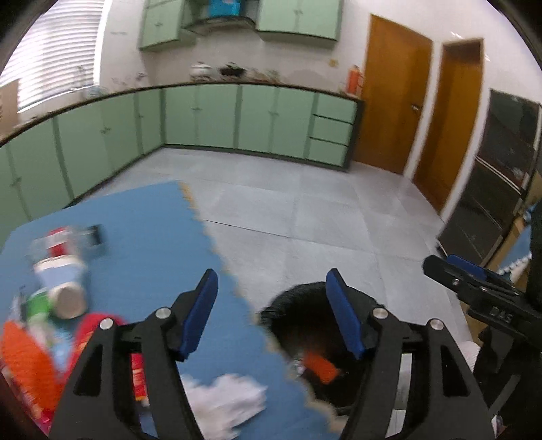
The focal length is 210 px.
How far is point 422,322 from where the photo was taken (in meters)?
0.702

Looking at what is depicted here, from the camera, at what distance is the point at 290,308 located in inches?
17.99

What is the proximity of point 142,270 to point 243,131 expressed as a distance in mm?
1979

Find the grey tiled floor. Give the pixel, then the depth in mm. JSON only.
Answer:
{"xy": [321, 209], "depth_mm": 1379}

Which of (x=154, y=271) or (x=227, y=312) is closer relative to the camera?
(x=227, y=312)

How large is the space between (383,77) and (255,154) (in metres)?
1.835

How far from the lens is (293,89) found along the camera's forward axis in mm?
1623

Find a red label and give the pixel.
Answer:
(67, 238)

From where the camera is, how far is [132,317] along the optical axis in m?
0.170

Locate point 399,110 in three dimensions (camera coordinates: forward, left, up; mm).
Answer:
(1941, -1570, 1382)

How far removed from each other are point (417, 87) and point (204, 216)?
2787mm

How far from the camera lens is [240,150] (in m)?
2.071

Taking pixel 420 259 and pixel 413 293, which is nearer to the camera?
pixel 413 293

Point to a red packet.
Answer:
[89,333]

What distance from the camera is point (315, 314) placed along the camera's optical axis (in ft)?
1.675

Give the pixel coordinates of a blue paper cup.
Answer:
[62,287]

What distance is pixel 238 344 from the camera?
0.172 meters

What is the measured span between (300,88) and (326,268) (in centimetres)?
157.8

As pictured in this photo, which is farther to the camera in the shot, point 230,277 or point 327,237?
point 327,237

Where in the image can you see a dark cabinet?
[491, 176]

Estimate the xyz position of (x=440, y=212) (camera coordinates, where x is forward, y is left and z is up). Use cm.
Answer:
(159.7, -169.6, 9.4)

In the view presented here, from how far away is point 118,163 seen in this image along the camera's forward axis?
58.37 inches

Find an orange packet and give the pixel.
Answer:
(27,365)
